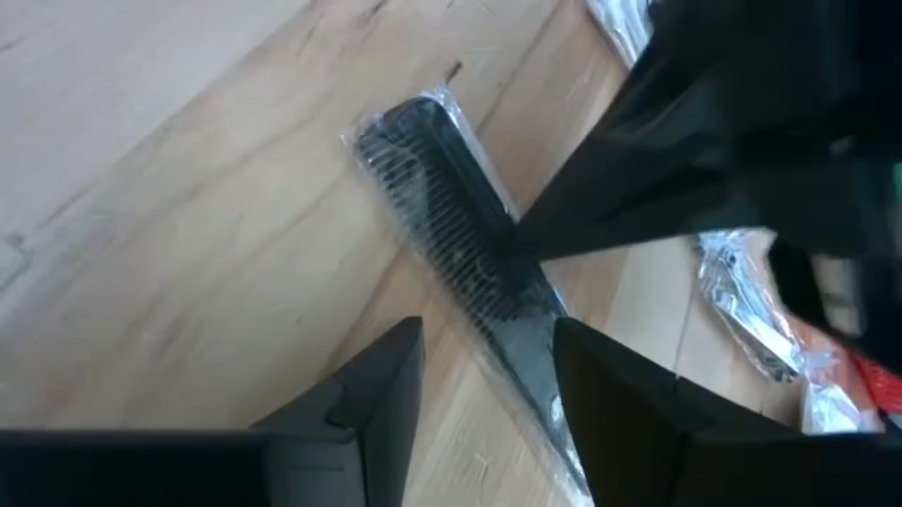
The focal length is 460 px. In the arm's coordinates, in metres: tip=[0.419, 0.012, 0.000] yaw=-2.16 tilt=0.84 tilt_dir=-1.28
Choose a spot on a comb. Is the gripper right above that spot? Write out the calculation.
Comb: pixel (451, 247)
Where the gripper would land: (461, 341)
Gap right in the image ≈ -0.004 m
Gap up in the image ≈ 0.025 m
Image right, in the arm's axes = (cos(yaw), sin(yaw)) = (cos(-2.16), sin(-2.16)) = (-0.556, -0.831)
Image up, in the arm's axes = (-sin(yaw), cos(yaw)) = (0.831, -0.556)
Move = gap right × image right + gap up × image up = -0.004 × (-0.556, -0.831) + 0.025 × (0.831, -0.556) = (0.023, -0.011) m
New position = tip + move = (0.419, 0.012) + (0.023, -0.011) = (0.442, 0.001) m
Distance to move = √(0.023² + (-0.011)²) = 0.025 m
Lined up (within 0.02 m)? 0.025 ≥ 0.02, so no
